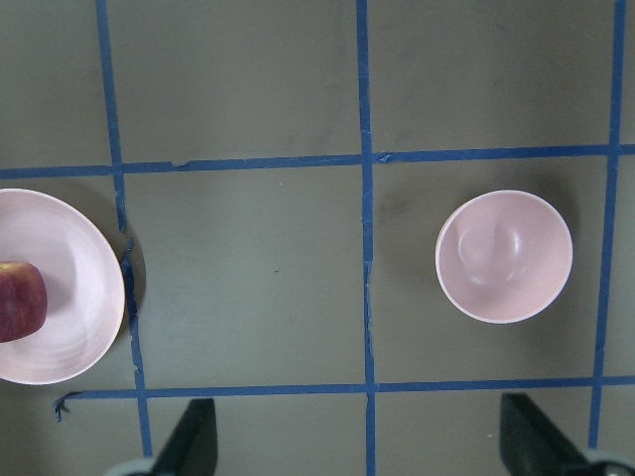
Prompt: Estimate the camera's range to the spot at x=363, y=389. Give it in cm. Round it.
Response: about 48cm

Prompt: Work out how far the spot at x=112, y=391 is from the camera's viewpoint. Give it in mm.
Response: about 492mm

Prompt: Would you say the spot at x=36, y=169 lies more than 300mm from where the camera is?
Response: yes

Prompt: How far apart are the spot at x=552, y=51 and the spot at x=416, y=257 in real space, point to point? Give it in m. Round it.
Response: about 0.22m

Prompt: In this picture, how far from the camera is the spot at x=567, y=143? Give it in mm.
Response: about 433mm

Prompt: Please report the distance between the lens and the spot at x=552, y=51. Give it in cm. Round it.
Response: about 42cm

